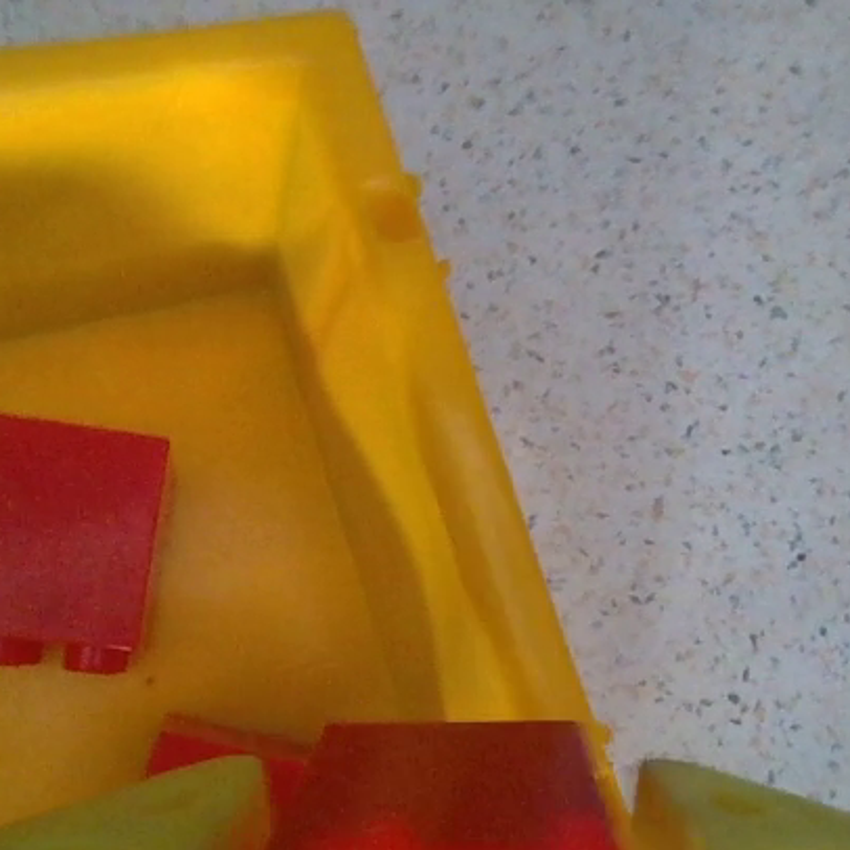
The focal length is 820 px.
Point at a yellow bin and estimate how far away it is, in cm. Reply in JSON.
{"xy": [160, 235], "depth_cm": 14.9}
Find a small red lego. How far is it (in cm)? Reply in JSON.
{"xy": [53, 553], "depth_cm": 13.9}
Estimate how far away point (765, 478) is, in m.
0.220
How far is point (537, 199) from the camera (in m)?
0.216
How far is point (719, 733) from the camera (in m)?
0.205
